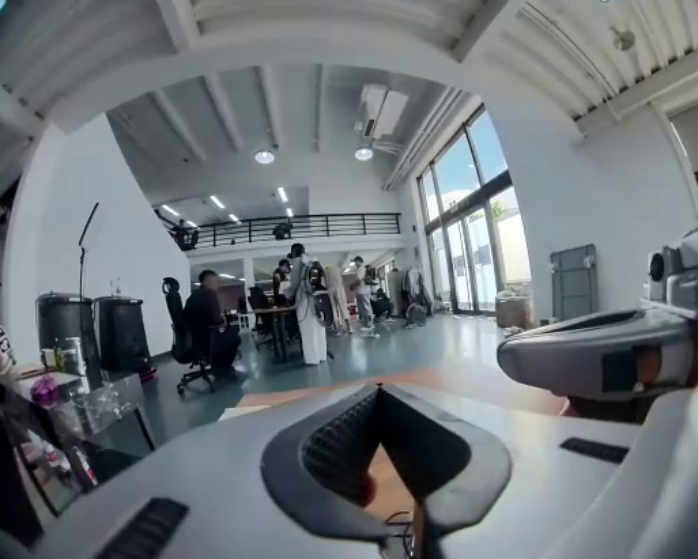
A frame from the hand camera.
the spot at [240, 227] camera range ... 6.5 m
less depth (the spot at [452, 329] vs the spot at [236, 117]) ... the spot at [452, 329]
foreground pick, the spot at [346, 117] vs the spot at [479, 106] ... the spot at [479, 106]
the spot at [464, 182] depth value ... 4.2 m
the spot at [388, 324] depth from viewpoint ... 5.0 m
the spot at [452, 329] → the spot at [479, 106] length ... 4.9 m
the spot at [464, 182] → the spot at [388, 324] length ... 4.0 m
